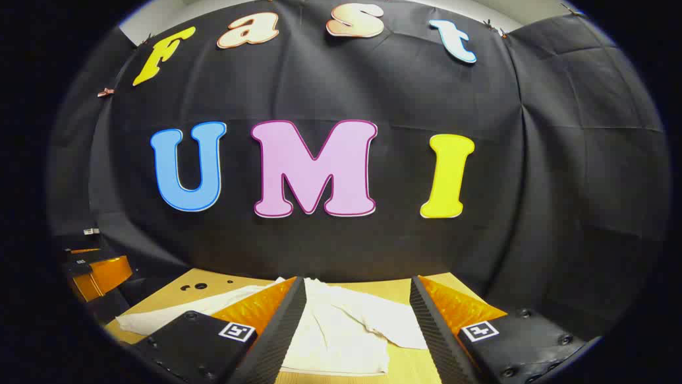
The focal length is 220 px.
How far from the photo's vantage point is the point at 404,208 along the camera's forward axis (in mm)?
632

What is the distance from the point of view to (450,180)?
62.7 cm

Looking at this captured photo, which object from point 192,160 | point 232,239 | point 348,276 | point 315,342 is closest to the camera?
point 315,342

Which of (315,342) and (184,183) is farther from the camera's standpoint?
(184,183)

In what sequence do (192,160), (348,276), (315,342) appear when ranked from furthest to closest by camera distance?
(348,276), (192,160), (315,342)

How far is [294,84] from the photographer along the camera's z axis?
53.7 cm

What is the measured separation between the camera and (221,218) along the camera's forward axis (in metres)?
0.591

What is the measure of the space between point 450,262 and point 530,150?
64.4 centimetres

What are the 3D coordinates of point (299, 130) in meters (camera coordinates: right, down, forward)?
(-0.117, -0.194, 0.559)

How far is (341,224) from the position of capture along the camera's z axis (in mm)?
627

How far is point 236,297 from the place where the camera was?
52.1 centimetres

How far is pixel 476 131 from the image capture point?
61.7 centimetres

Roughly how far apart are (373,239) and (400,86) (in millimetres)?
559

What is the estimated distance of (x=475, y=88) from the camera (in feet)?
1.948

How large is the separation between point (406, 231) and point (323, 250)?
27.6 cm

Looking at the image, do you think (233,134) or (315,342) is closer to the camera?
(315,342)

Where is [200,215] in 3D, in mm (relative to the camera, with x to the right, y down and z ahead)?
(-464, 89, 583)

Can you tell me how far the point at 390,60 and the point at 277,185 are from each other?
574mm

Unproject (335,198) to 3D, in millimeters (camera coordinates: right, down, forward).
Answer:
(-17, 20, 597)

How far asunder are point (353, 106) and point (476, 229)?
0.669 m

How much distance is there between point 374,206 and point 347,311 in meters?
0.361

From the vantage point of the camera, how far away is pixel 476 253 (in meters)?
0.694

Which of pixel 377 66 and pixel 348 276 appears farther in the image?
pixel 348 276
